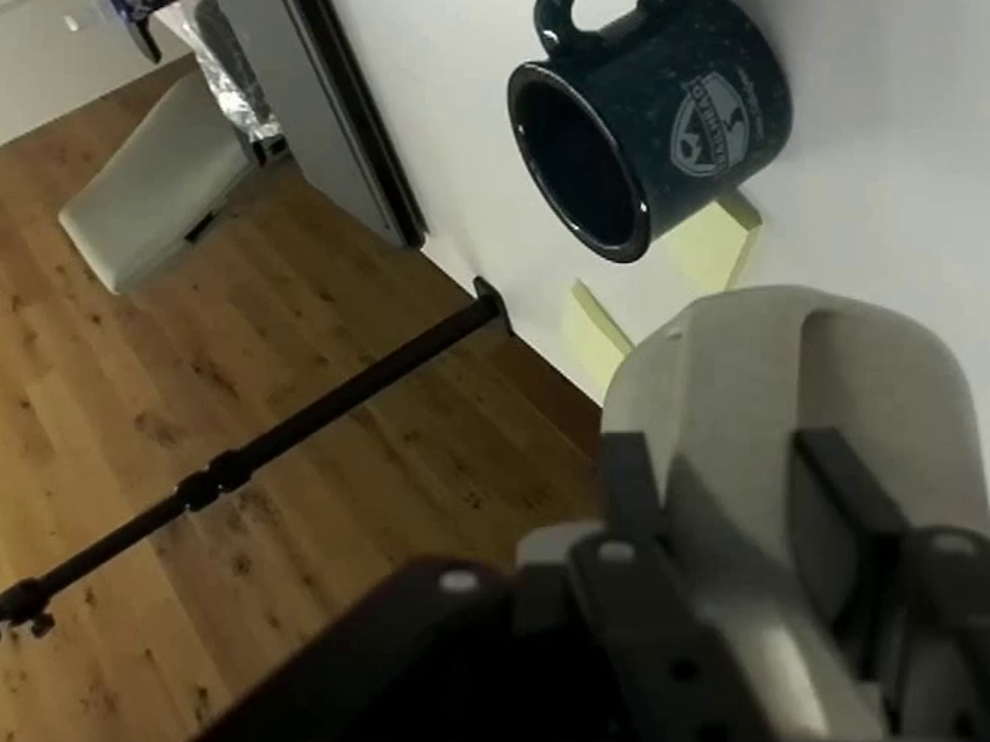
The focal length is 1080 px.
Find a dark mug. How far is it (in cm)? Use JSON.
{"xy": [653, 111], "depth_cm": 46.1}
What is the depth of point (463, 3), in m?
0.71
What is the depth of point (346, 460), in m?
2.20
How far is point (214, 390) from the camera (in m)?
2.42
